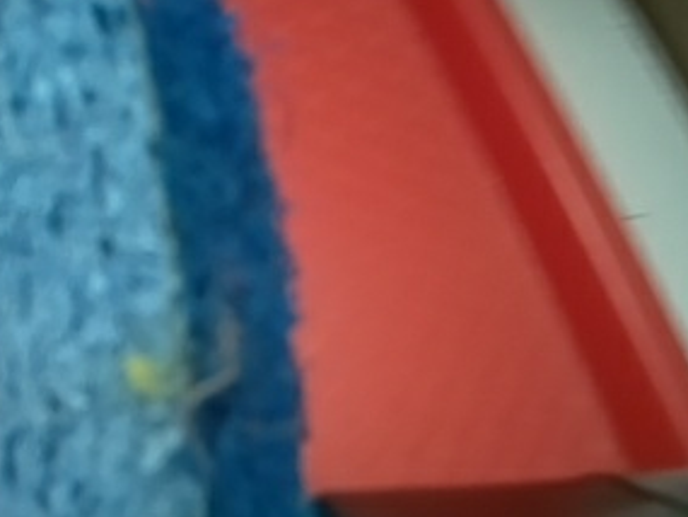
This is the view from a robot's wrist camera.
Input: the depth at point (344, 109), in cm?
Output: It's 22 cm away.
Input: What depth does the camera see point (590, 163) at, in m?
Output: The camera is 0.20 m from point (590, 163).
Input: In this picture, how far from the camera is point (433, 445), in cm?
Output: It's roughly 20 cm from the lens.
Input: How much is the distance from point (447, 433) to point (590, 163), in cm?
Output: The distance is about 7 cm.
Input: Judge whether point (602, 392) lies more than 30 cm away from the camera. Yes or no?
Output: no
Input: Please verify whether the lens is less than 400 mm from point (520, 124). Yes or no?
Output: yes
